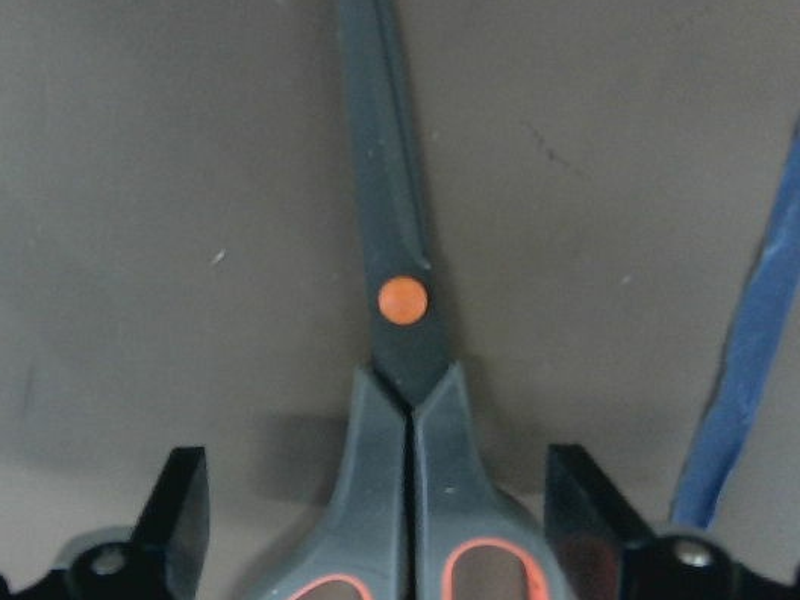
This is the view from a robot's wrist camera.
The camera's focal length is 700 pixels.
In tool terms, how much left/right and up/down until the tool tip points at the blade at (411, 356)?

8 millimetres to the right, then 40 millimetres up

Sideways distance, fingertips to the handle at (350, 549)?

5 millimetres to the left

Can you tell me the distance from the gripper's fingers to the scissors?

~11 millimetres

